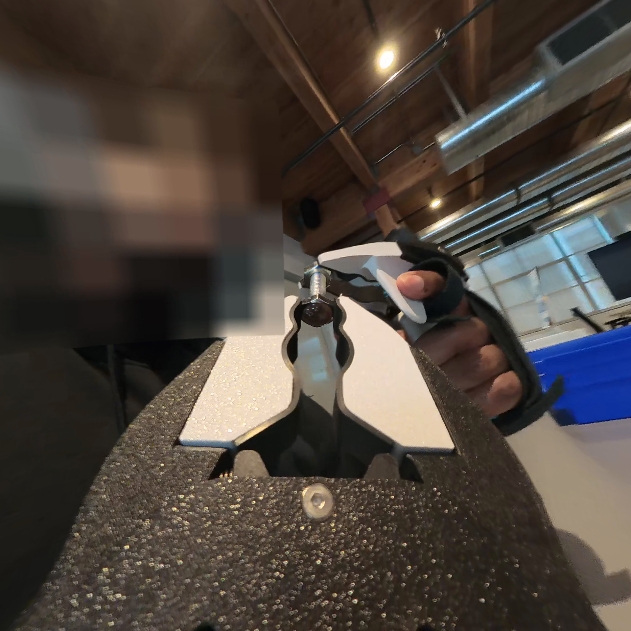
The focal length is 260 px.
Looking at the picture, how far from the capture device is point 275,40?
5.528ft

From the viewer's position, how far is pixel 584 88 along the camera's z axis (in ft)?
6.991

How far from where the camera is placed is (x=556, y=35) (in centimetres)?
197.3

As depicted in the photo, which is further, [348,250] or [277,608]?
[348,250]

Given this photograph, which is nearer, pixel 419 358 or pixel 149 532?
pixel 149 532

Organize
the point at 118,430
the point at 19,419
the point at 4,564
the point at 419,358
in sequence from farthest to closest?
the point at 118,430 > the point at 19,419 > the point at 4,564 > the point at 419,358

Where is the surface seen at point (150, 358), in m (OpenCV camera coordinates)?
(-0.176, 0.046, 0.281)

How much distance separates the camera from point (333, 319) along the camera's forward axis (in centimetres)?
12.1

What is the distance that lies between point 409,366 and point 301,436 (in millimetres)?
303

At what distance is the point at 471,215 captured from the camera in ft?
14.302

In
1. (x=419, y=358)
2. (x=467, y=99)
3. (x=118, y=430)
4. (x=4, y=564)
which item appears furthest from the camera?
(x=467, y=99)

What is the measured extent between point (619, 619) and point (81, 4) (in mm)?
2892

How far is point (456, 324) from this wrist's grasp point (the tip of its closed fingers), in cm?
10.0

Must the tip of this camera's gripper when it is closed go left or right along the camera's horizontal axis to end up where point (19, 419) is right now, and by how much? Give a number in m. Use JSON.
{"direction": "left", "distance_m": 0.182}

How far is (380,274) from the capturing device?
16.1 cm

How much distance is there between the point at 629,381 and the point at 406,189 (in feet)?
11.122

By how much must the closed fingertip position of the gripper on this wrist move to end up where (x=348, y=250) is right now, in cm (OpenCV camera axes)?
(2.0, -2.9, 1.8)

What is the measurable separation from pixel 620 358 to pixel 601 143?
17.049ft

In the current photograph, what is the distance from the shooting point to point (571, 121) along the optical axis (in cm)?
342.1

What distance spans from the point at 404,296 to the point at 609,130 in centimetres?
620.6

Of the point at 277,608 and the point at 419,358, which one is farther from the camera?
the point at 419,358

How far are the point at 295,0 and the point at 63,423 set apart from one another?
276.0cm

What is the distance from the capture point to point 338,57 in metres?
2.197

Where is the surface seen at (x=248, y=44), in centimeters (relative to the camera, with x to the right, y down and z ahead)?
(-49.3, -198.4, 194.1)

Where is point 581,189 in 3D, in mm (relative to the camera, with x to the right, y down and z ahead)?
(4247, -2007, 4227)

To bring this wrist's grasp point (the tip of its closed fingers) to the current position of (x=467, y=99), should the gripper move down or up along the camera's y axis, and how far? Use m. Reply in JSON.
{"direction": "up", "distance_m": 2.157}

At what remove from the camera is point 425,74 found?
2.470 metres
